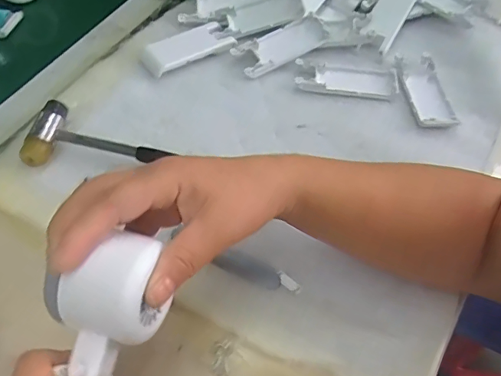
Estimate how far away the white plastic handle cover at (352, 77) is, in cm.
49.9
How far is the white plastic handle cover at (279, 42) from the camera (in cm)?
51.1
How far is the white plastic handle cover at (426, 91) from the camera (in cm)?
49.1
